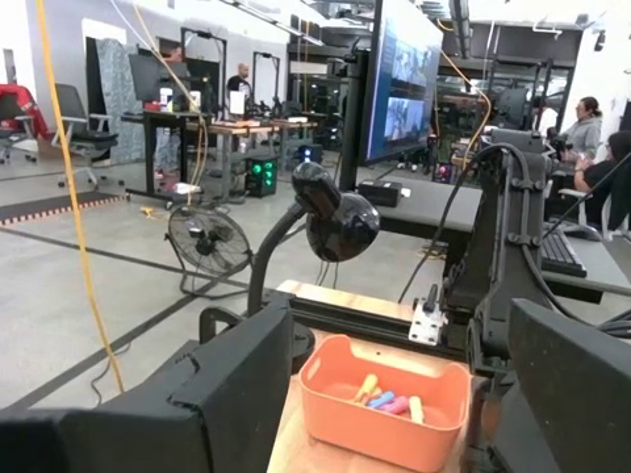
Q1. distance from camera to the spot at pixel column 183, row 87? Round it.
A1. 194in

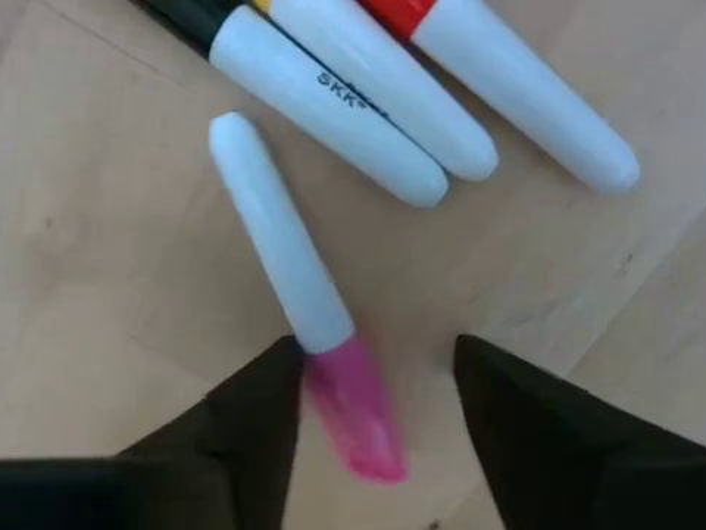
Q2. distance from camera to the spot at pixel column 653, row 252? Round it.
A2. 4in

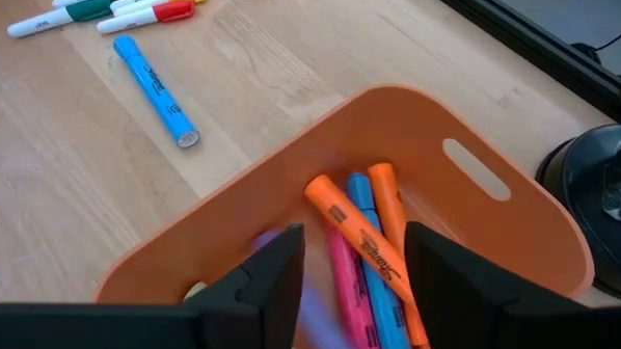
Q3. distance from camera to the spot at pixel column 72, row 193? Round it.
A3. 10in

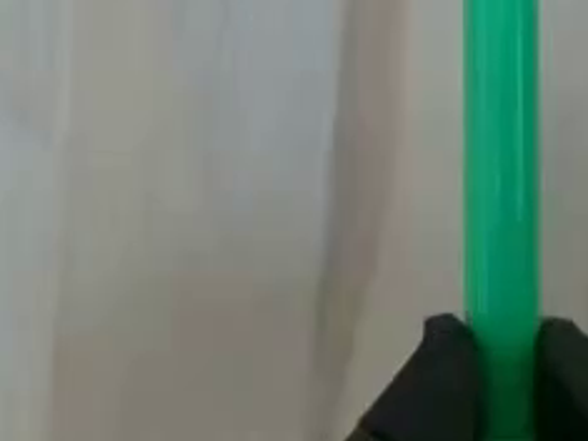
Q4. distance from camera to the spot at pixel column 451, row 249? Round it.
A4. 5in

